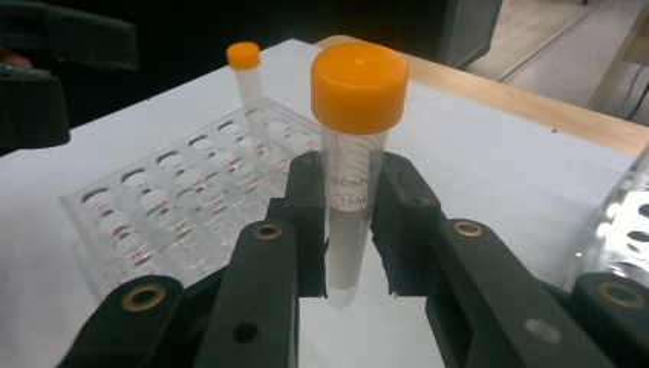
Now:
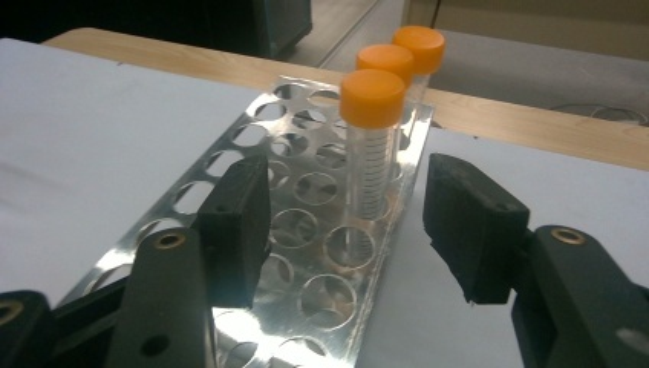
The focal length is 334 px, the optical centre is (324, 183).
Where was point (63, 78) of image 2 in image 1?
hidden
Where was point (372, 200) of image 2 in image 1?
moved
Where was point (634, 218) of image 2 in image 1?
out of view
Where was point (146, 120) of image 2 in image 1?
[434, 132]
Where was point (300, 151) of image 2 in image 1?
out of view
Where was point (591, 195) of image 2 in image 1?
out of view
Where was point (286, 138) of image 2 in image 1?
out of view
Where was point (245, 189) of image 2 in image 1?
on the gripper
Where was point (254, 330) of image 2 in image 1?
out of view
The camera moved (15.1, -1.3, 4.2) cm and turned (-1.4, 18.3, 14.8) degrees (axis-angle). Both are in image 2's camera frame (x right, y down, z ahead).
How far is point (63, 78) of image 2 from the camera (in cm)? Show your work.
Match in image 1: hidden, so can't triangulate
Depth ≈ 36.6 cm
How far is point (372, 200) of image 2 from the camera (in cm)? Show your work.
Match in image 1: it moved, so can't triangulate
Depth ≈ 13.7 cm
